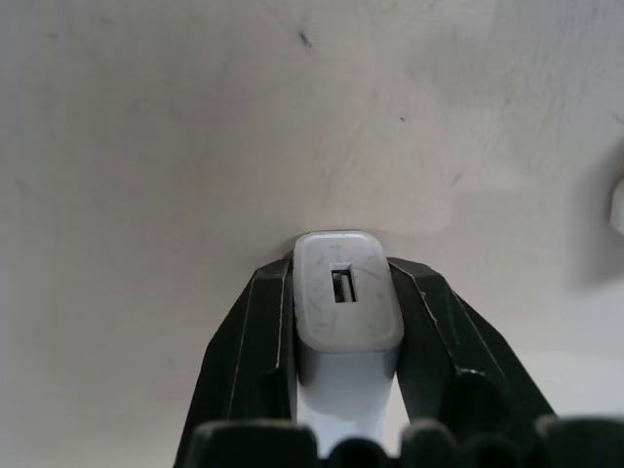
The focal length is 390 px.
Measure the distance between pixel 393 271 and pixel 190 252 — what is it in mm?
51

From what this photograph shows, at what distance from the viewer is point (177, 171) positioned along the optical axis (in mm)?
85

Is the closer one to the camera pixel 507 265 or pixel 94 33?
pixel 94 33

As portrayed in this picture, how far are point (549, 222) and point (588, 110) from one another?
0.104 feet

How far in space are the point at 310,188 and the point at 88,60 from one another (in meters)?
0.052

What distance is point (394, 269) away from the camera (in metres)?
0.088

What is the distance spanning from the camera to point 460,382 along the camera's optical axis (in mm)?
61

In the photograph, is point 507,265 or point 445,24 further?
point 507,265

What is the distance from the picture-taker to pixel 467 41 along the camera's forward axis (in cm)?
7.8

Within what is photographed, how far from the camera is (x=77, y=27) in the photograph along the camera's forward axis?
0.225 feet

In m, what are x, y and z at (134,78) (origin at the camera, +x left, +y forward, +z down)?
(0.034, 0.074, -0.030)

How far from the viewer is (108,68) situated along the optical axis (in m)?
0.073

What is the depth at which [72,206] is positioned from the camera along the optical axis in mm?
87

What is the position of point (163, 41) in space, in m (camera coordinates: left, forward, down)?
(0.027, 0.072, -0.036)

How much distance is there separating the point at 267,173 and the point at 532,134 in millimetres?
64

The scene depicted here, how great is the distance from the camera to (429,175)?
0.096 m

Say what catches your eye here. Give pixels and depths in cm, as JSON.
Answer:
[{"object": "white charger", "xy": [345, 317], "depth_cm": 8.0}]
